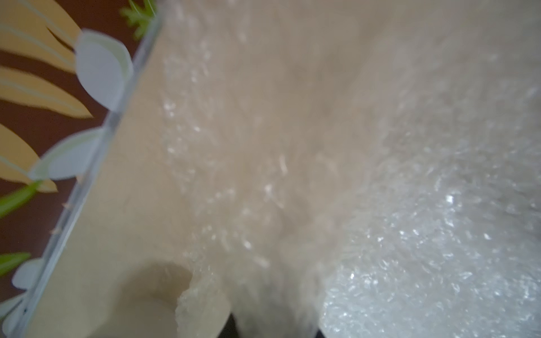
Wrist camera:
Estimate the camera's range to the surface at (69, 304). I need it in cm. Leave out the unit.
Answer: 19.8
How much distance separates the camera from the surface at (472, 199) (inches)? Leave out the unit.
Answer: 5.8
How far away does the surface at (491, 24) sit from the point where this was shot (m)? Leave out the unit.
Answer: 0.156
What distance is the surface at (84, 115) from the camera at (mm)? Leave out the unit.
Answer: 211
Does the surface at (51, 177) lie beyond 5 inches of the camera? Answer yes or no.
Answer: Yes.
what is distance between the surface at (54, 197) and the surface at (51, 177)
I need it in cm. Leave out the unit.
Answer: 2.1
